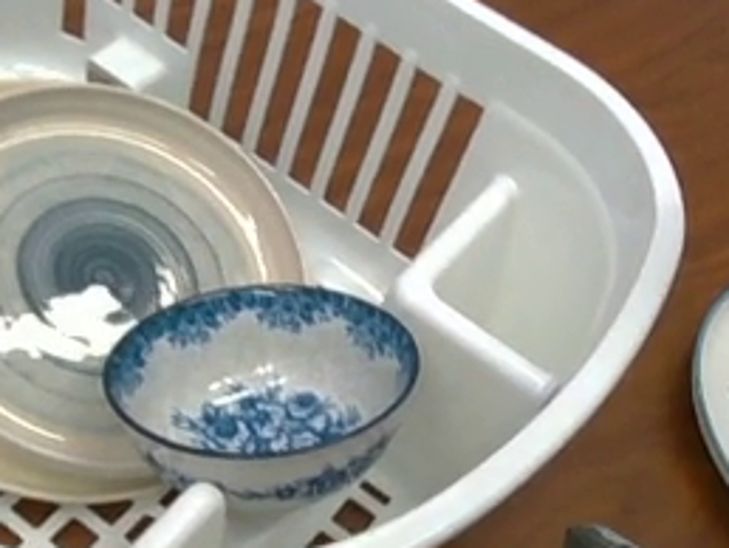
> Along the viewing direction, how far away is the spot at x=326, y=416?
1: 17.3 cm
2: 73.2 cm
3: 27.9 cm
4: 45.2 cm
4
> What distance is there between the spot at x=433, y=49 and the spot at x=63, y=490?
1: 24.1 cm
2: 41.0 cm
1
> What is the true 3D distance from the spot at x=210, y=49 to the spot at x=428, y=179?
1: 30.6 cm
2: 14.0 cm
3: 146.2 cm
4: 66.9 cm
2
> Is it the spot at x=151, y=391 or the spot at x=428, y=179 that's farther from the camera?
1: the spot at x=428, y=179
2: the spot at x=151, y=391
1
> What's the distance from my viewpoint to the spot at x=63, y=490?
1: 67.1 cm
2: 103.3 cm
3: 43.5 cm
3
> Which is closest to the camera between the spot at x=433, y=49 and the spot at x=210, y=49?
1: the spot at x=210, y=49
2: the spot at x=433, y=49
2
